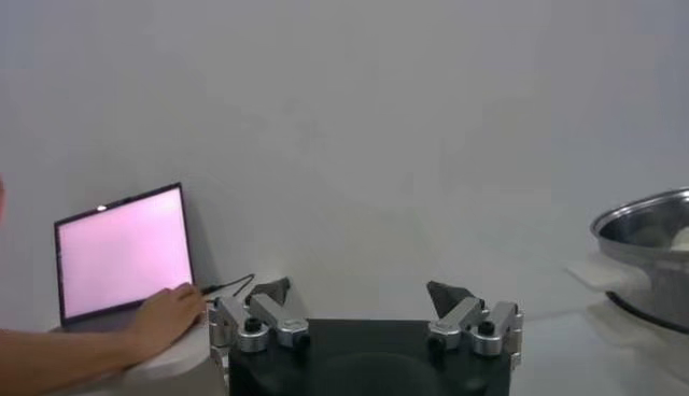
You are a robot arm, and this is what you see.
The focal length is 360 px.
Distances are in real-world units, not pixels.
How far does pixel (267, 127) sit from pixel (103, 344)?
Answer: roughly 46.3 cm
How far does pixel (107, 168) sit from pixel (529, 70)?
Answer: roughly 91.5 cm
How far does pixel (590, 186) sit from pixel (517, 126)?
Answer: roughly 16.5 cm
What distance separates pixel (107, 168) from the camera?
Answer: roughly 81.9 cm
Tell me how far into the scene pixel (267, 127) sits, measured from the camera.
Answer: roughly 73.0 cm
